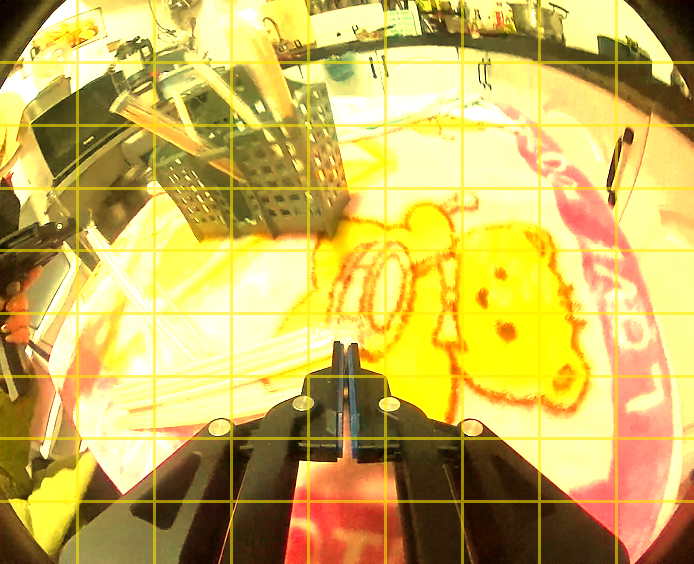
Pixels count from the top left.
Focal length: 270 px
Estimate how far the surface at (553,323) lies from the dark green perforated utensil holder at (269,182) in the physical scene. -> 227 millimetres
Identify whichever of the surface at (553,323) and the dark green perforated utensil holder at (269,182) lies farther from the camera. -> the dark green perforated utensil holder at (269,182)
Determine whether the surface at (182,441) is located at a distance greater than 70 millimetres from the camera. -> yes
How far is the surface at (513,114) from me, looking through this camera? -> 356 millimetres
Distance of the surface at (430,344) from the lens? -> 145 millimetres
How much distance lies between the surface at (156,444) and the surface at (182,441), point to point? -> 30 millimetres
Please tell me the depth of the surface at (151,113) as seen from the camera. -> 133 millimetres
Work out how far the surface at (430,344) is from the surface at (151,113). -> 261 millimetres
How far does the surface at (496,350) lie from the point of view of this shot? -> 131 millimetres
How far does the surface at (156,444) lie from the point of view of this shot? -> 131 millimetres
